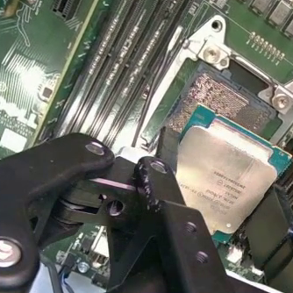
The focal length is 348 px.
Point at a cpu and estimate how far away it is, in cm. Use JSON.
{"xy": [231, 177], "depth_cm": 14.3}
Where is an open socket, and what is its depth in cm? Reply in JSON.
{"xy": [219, 96], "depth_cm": 19.3}
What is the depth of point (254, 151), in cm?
13.9
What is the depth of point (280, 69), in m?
0.189
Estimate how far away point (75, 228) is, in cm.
10.1
